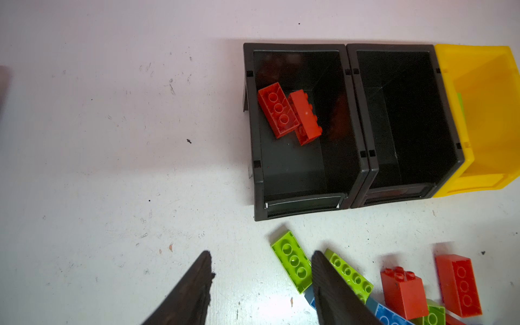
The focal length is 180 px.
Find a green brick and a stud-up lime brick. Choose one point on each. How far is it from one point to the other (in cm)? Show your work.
Green brick: at (434, 307), depth ≈ 23.3 cm
Stud-up lime brick: at (288, 249), depth ≈ 23.4 cm
Offset across the image ≈ 19.9 cm
Depth offset = 23.4 − 23.3 = 0.1 cm
Straight-line distance = √(offset across the image² + depth offset²) = √(19.9² + 0.1²) = 19.9 cm
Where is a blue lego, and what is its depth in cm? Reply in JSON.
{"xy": [378, 308], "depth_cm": 22.1}
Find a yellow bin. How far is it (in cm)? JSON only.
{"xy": [474, 100], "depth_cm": 27.8}
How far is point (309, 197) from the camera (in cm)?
21.2
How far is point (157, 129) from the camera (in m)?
0.247
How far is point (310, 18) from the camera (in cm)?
31.1
